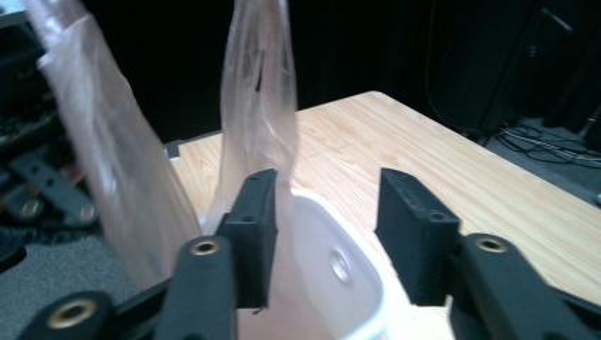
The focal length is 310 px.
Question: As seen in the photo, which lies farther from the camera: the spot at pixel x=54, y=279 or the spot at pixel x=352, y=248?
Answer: spot at pixel x=54, y=279

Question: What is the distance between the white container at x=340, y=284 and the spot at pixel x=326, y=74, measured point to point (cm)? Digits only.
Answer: 135.8

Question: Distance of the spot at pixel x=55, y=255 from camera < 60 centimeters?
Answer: No.

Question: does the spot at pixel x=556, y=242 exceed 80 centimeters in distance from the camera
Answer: No.

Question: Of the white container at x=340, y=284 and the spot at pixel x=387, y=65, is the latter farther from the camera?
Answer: Yes.

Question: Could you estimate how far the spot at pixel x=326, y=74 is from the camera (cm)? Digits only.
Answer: 148.2

